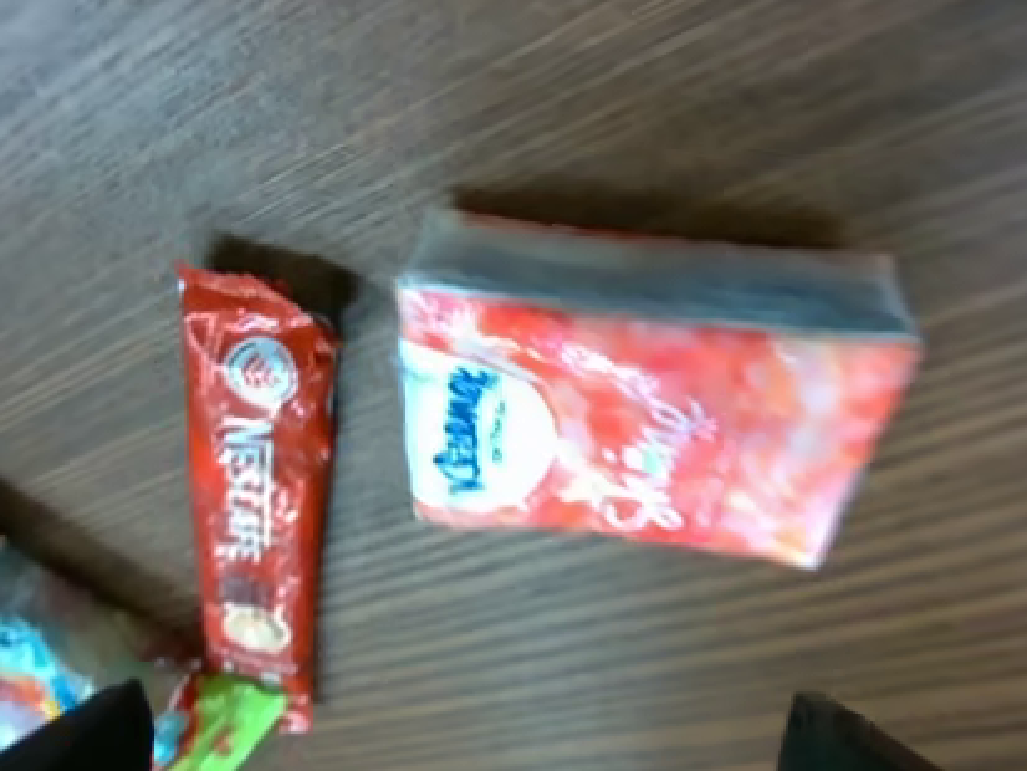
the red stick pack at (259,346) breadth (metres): 0.030
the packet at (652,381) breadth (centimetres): 5.0
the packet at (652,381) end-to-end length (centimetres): 7.4
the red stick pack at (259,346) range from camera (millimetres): 153
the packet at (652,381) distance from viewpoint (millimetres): 121
